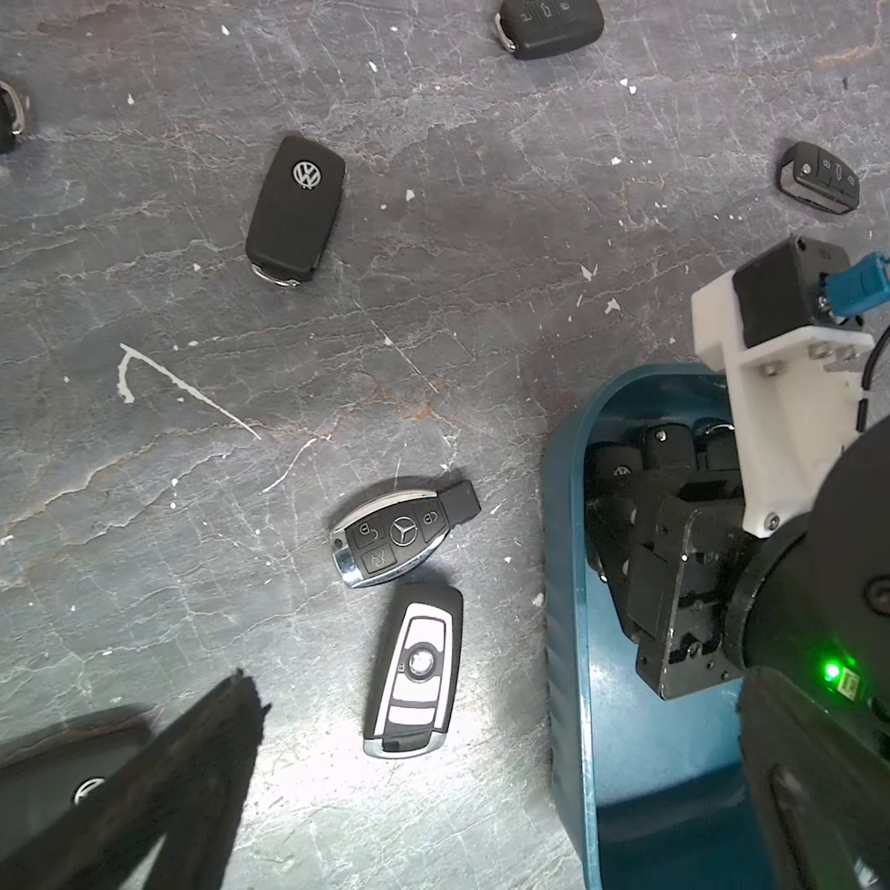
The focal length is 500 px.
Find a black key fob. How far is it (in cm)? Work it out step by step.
Pixel: (295, 211)
Endpoints: (272, 282), (318, 144)
Apparent span = √((318 − 272)² + (282 − 144)²) = 145 px
Real span ≈ 6.8 cm
Depth = focal length × real span ÷ apparent span = 500 × 6.8 ÷ 145 = 23.4 cm
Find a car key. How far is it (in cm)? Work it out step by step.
Pixel: (394, 529)
Endpoints: (335, 560), (476, 498)
Apparent span = √((476 − 335)² + (560 − 498)²) = 154 px
Real span ≈ 7.2 cm
Depth = focal length × real span ÷ apparent span = 500 × 7.2 ÷ 154 = 23.4 cm
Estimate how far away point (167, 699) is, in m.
0.22
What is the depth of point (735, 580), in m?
0.17
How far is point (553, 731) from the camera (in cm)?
25.0
